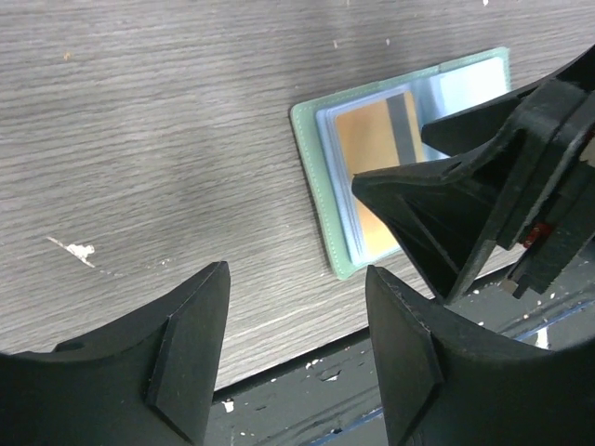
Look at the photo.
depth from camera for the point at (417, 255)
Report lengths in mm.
Roughly 191 mm.
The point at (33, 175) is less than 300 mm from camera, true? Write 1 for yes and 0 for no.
1
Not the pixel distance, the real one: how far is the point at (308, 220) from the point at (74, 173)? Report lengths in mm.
119 mm or so.
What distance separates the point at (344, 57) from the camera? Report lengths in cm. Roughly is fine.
I'd estimate 22 cm.
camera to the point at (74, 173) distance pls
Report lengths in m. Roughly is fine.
It's 0.18 m away.
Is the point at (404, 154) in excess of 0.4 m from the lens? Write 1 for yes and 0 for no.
0
